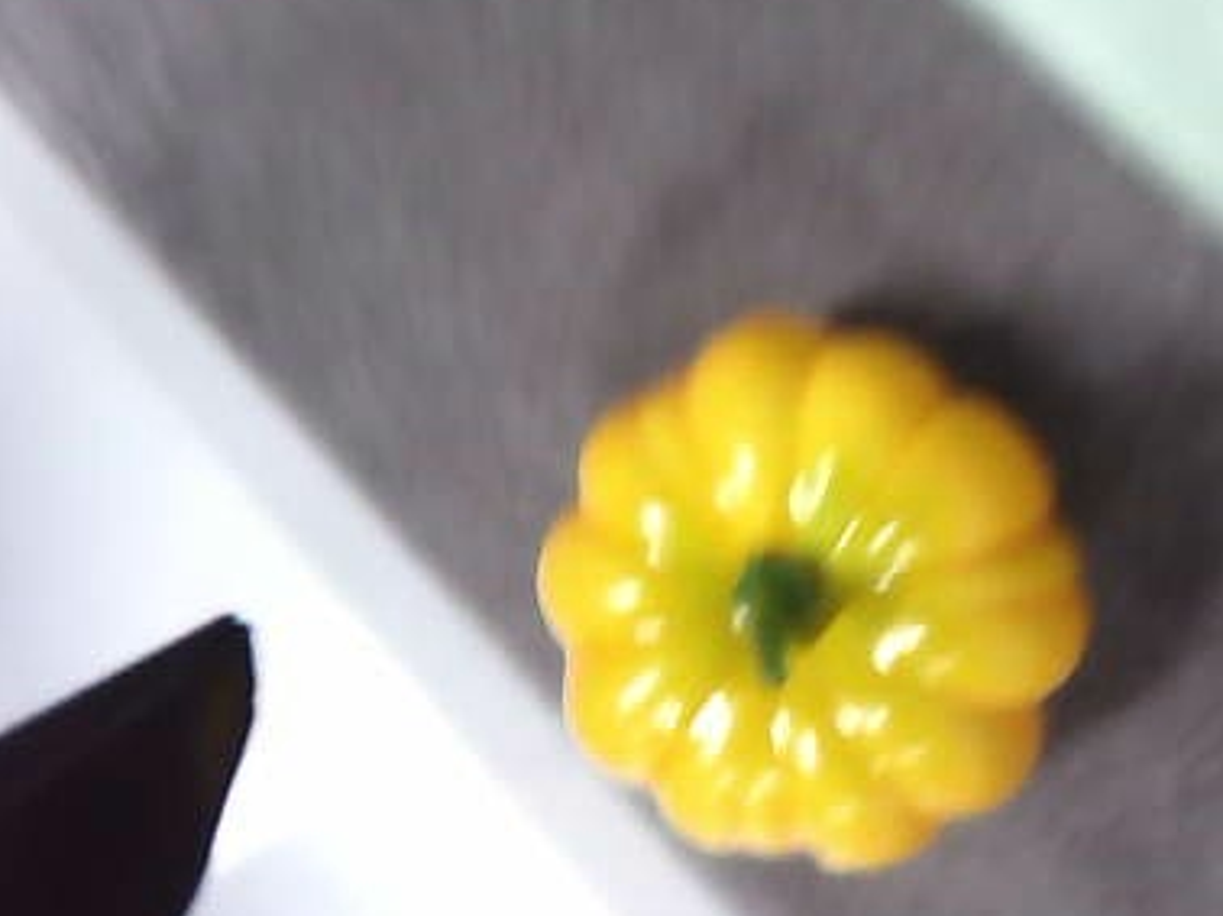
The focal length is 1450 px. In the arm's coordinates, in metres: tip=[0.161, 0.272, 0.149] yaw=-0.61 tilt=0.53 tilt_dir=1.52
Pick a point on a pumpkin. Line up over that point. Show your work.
Pumpkin: at (810, 587)
Spot straight below the gripper: (972, 562)
Gap right in the picture ≈ -0.022 m
Gap up in the picture ≈ -0.005 m
Picture right, in the arm's axes = (cos(yaw), sin(yaw)) = (cos(-0.61), sin(-0.61)) = (0.820, -0.573)
Picture up, in the arm's axes = (-sin(yaw), cos(yaw)) = (0.573, 0.820)
Move = gap right × picture right + gap up × picture up = -0.022 × (0.820, -0.573) + (-0.005) × (0.573, 0.820) = (-0.021, 0.009) m
Target = tip + move = (0.161, 0.272) + (-0.021, 0.009) = (0.140, 0.281) m
Distance to move = √((-0.021)² + 0.009²) = 0.023 m
Already lined up (within 0.02 m)? 0.023 ≥ 0.02, so no
